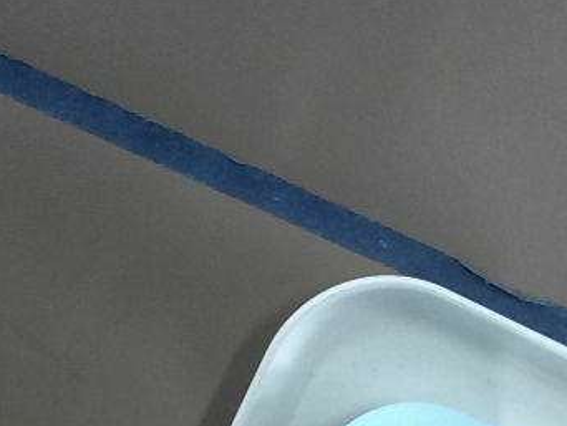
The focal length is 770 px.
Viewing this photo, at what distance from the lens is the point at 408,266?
0.21m

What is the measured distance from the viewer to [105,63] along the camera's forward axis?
0.672 feet

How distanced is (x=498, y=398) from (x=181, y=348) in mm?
88

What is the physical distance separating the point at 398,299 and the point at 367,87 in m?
0.06

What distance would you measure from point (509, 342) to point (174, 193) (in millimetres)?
99

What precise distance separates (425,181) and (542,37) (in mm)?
50

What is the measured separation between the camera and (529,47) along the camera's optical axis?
0.21 meters

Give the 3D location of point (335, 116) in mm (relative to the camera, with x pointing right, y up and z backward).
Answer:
(14, 26, -209)

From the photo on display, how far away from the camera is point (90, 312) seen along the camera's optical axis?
208 millimetres

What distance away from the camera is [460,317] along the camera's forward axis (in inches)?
8.07

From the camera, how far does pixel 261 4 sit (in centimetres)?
20.6

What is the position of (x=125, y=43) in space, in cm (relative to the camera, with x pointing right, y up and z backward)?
(-4.2, 4.5, -20.5)

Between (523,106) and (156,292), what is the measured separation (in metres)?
0.11

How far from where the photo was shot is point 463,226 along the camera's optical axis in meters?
0.21

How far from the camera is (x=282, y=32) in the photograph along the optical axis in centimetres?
20.7

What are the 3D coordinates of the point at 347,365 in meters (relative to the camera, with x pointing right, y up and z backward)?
(0.017, -0.042, -0.210)

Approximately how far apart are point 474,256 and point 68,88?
0.12 metres

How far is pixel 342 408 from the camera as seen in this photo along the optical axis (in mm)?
211
